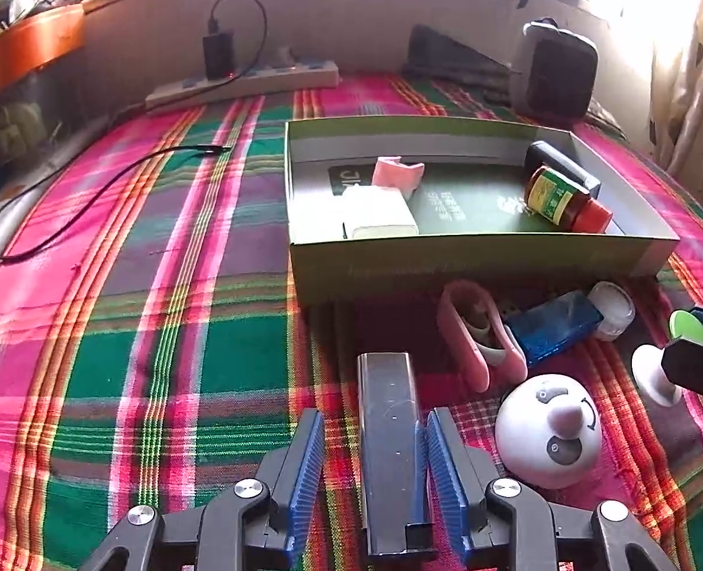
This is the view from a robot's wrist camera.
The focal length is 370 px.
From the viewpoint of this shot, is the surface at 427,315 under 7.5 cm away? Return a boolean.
false
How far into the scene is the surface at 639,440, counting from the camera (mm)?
The depth is 113 mm.
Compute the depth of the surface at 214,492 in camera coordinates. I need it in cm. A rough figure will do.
It's roughly 11 cm from the lens.
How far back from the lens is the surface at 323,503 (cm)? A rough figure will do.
Somewhere near 11 cm.
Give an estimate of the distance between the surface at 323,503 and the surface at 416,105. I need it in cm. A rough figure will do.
Estimated: 40 cm.
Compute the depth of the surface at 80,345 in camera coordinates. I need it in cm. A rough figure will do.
It's 15 cm away.
